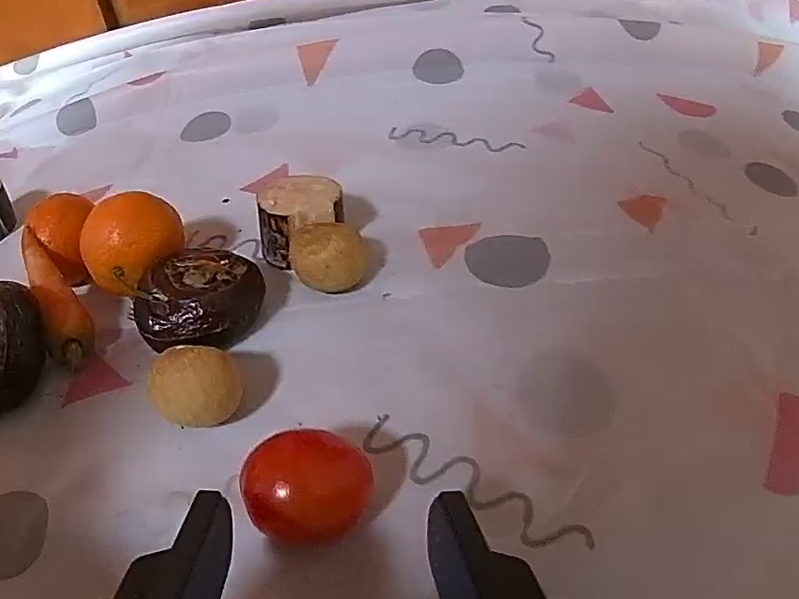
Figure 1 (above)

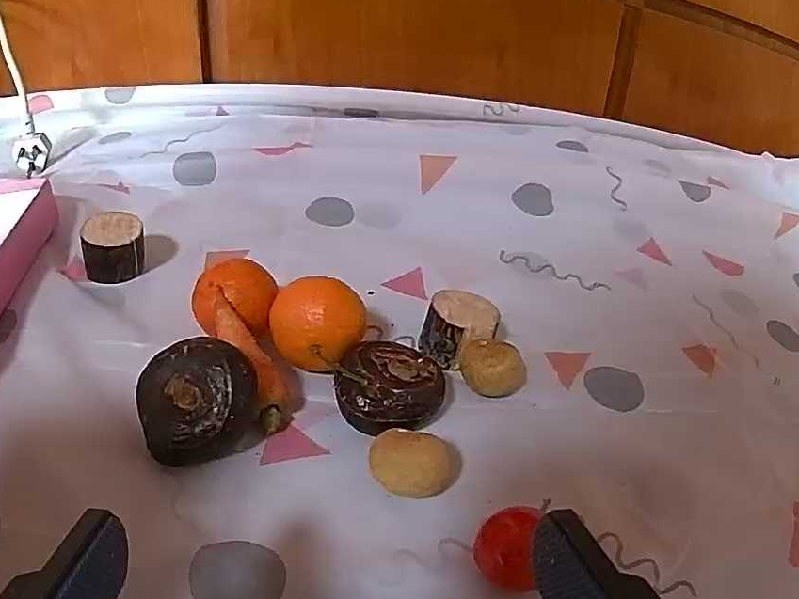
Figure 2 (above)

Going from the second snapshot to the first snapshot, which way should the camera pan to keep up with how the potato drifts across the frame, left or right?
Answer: left
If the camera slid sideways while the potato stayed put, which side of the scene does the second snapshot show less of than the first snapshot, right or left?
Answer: right
